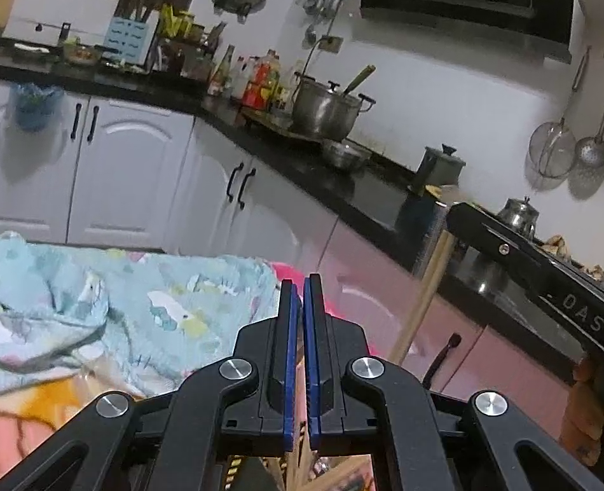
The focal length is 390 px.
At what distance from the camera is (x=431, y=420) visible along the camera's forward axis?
0.07m

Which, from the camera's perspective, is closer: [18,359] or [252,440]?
[252,440]

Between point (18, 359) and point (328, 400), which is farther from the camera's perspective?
point (18, 359)

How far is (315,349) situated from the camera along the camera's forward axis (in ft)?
0.31

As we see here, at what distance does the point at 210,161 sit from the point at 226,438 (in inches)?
49.94

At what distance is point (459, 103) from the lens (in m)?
1.16

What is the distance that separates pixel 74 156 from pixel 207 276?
86.7 cm

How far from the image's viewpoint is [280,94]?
1639 millimetres

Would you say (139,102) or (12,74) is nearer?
(12,74)

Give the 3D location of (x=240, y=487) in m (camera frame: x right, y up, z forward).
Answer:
(-0.050, -0.208, 0.286)

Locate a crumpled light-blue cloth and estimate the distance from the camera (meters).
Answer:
(27, 304), 0.368 meters

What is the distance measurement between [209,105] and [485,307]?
120.6cm

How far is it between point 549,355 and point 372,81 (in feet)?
4.18

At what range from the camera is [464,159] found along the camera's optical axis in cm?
116.1

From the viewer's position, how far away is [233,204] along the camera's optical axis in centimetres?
114.9

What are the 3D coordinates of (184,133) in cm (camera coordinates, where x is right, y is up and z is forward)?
(-43.5, 40.7, 135.4)

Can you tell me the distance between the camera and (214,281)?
2.122 feet

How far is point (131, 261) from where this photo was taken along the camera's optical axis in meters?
0.60
